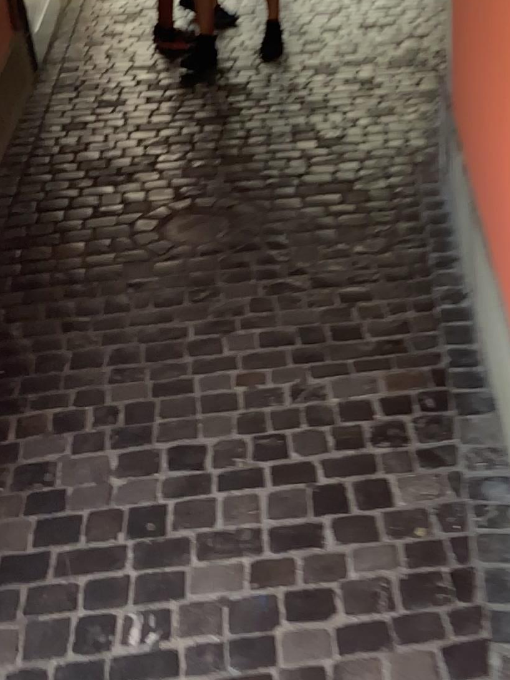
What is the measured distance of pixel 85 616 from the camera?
6.26ft

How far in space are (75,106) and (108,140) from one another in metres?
0.50

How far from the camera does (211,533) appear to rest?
2078 millimetres

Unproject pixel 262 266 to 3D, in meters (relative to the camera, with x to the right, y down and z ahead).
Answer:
(0.02, -0.22, 3.01)

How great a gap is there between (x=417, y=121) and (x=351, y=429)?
207cm

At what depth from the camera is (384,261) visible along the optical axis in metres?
2.98

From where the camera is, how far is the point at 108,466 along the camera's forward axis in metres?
2.28

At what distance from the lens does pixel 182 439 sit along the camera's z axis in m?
2.34

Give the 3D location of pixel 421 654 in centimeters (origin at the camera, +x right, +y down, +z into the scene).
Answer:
(29, 55, 176)

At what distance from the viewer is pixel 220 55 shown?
4.96 meters

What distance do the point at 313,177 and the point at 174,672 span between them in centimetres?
217

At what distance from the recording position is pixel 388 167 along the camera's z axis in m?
3.61

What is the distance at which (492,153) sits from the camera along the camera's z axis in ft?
7.58

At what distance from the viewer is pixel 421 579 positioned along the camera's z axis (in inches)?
75.2

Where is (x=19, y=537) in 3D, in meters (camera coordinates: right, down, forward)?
(-0.48, 0.41, 2.11)
